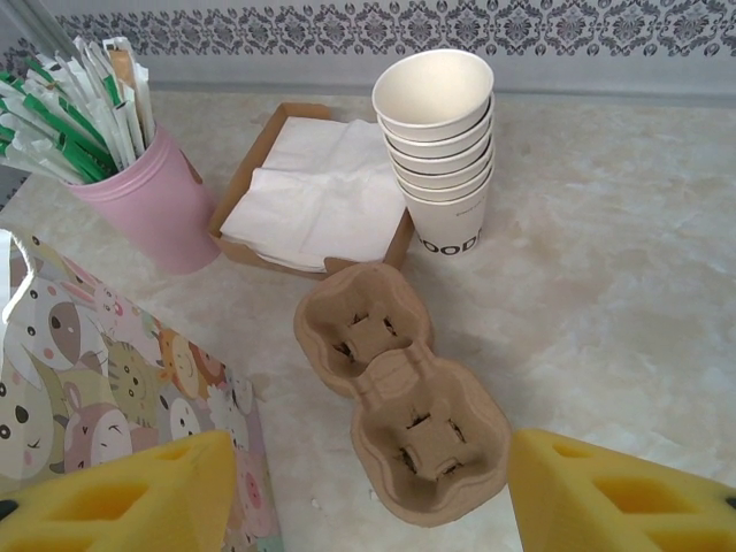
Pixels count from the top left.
Next: the point at (585, 460) or the empty pulp cup carrier seen at (403, 397), which is closer to the camera? Answer: Should be the point at (585, 460).
When you look at this photo, can you tell me which of the two, the point at (177, 451) or the point at (199, 63), is positioned farther away from the camera that took it? Answer: The point at (199, 63) lies farther out.
How far is the point at (573, 330) from where the picture was taken in millimetres? Answer: Depth: 412 millimeters.
Checking: how far is the empty pulp cup carrier seen at (403, 397) from the point at (74, 153) in millimetres? Answer: Best guess: 333 millimeters.
